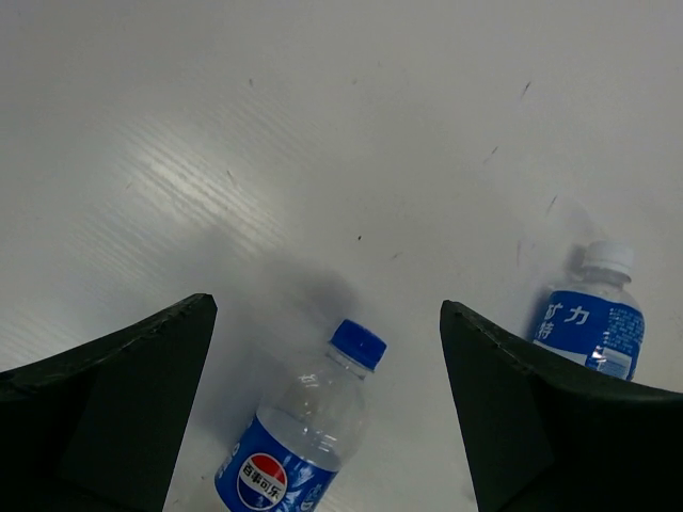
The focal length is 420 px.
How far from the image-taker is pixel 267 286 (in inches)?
9.97

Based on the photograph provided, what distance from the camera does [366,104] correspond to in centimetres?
26.6

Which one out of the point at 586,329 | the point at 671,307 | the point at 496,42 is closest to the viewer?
the point at 586,329

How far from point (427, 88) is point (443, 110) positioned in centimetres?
1.8

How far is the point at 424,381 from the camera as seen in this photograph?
28.8cm

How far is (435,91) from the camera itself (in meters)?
0.280

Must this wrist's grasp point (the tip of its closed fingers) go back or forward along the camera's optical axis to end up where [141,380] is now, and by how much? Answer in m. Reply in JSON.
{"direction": "back", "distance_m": 0.051}

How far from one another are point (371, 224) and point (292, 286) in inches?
2.53

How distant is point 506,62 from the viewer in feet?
0.966

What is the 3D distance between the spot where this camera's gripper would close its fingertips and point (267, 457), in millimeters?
105

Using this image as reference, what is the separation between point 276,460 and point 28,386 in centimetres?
16.0

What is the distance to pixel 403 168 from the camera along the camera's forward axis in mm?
276

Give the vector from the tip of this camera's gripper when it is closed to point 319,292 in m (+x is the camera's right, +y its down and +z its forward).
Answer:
(-0.008, 0.004, 0.114)

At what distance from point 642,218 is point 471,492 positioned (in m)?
0.257

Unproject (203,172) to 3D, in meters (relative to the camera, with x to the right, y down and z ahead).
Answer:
(-0.079, -0.050, 0.240)

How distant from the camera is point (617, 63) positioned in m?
0.324

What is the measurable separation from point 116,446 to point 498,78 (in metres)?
0.309

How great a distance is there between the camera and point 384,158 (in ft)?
0.891

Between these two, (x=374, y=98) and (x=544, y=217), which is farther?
(x=544, y=217)

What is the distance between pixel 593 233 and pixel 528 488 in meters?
0.302

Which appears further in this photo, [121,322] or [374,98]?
[374,98]

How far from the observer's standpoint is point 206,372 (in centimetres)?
24.5

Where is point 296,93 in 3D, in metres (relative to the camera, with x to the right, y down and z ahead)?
(-0.027, -0.101, 0.253)

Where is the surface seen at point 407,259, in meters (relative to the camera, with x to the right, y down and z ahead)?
(0.044, 0.000, 0.280)

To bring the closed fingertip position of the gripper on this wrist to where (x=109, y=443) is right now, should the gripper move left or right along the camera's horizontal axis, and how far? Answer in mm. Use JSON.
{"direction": "left", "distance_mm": 42}

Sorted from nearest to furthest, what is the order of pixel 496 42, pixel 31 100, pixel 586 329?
1. pixel 31 100
2. pixel 586 329
3. pixel 496 42

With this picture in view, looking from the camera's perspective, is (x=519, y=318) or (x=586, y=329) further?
(x=519, y=318)
